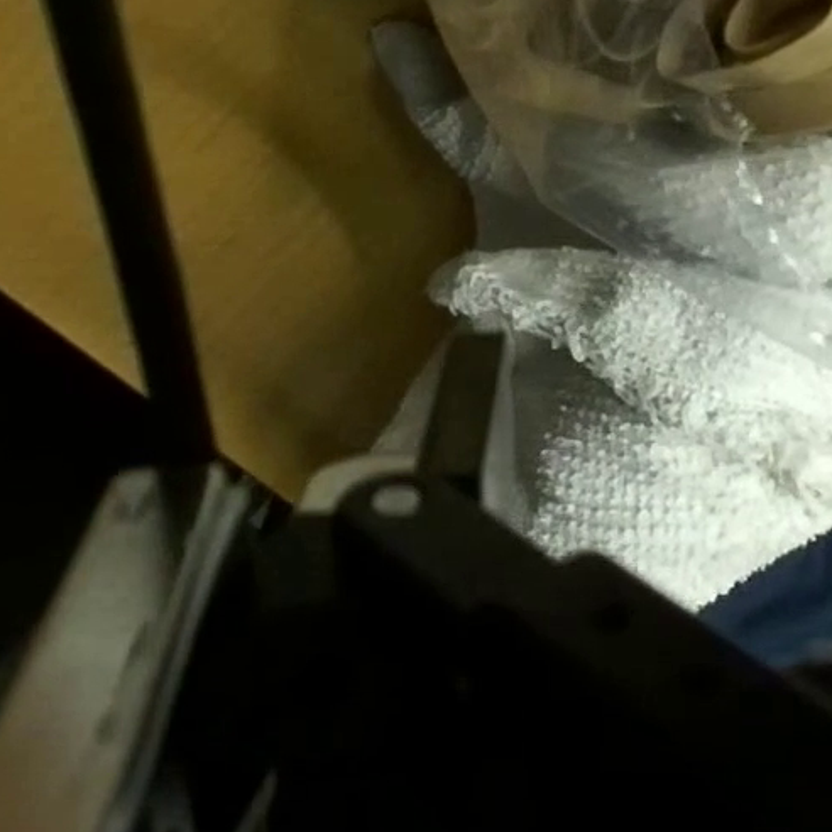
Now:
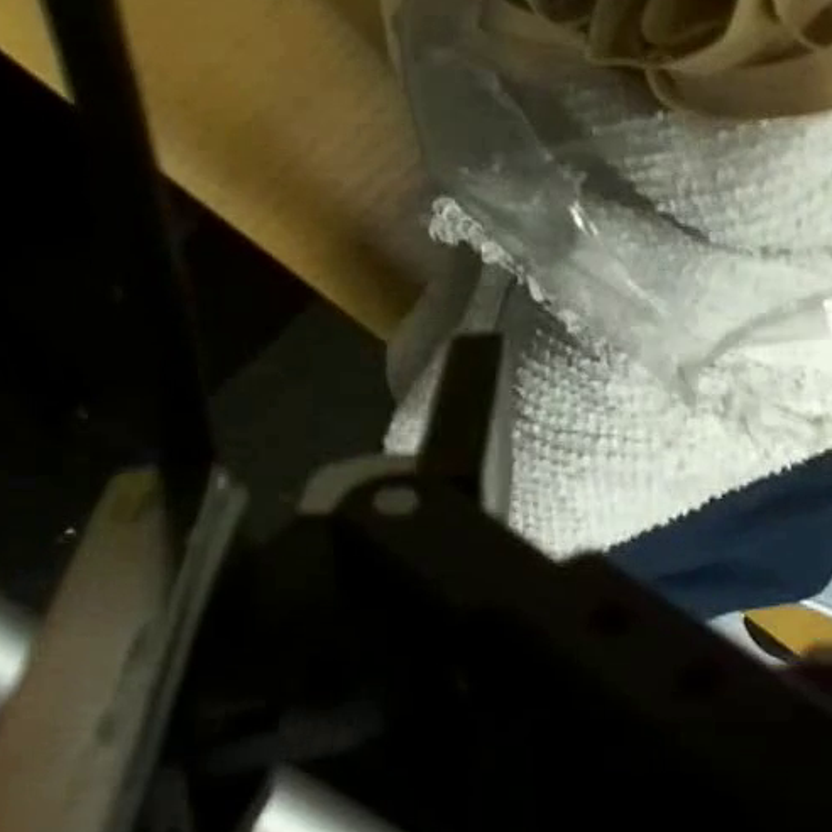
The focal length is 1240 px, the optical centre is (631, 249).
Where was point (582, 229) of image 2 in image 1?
[623, 282]
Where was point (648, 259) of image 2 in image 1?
[696, 303]
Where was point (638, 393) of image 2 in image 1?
[682, 453]
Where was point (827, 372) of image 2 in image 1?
out of view
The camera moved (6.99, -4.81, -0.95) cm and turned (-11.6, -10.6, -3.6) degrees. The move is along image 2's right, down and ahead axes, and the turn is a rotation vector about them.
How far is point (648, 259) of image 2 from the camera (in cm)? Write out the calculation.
In image 1: (696, 303)
Lens distortion: small
Without the rotation = (696, 303) rotated by (11.6, 10.6, 3.6) degrees = (938, 59)
Shift in x = 938 − 648 = 290 px
Pixels from centre = 938 − 631 = 307 px
Depth = (focal length × move right − pixels from centre × move ahead) / shift = (1240 × 6.99 − 307 × (-0.95)) / 290 = (8667.6 − (-291.65)) / 290 = 8959.25 / 290 = 30.9 cm
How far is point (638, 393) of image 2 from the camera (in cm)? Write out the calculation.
In image 1: (682, 453)
Lens distortion: small
Without the rotation = (682, 453) rotated by (11.6, 10.6, 3.6) degrees = (909, 212)
Shift in x = 909 − 638 = 271 px
Pixels from centre = 909 − 631 = 278 px
Depth = (focal length × move right − pixels from centre × move ahead) / shift = (1240 × 6.99 − 278 × (-0.95)) / 271 = (8667.6 − (-264.1)) / 271 = 8931.7 / 271 = 33.0 cm
